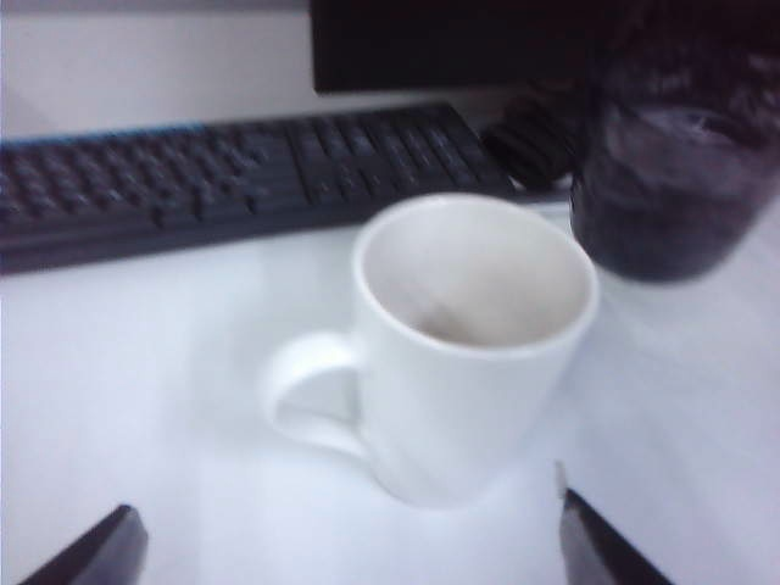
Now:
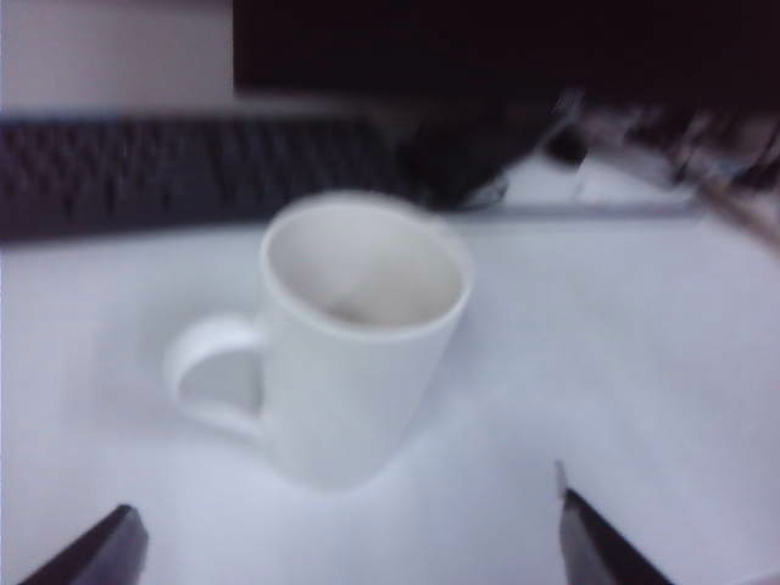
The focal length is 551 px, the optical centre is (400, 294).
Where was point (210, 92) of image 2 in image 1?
[288, 92]
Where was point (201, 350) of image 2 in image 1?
[297, 372]
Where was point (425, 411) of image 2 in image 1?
[535, 422]
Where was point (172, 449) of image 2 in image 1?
[270, 467]
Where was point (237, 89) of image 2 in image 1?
[316, 87]
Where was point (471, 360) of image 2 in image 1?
[581, 363]
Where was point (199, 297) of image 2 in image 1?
[288, 305]
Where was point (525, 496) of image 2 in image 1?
[658, 520]
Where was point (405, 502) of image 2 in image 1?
[520, 527]
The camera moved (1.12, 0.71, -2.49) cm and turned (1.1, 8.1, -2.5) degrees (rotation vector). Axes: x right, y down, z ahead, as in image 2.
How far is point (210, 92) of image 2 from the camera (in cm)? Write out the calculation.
Same point in image 1: (288, 92)
Lens distortion: small
Without the rotation = (288, 92) rotated by (-1.1, -8.1, 2.5) degrees = (214, 90)
Disparity in x = 214 - 210 = 4 px, too small to triangulate
Depth by eye ≈ 54.6 cm
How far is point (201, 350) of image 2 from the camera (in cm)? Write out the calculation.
Same point in image 1: (297, 372)
Lens distortion: small
Without the rotation = (297, 372) rotated by (-1.1, -8.1, 2.5) degrees = (209, 380)
Disparity in y = 380 - 350 = 30 px
Pixels from centre = 380 - 294 = 86 px
Depth = (focal length · move down - pixels from centre · move ahead) / disparity = (551 · 0.71 - 86 · (-2.49)) / 30 = (391.21 - (-214.14)) / 30 = 605.35 / 30 = 20.2 cm
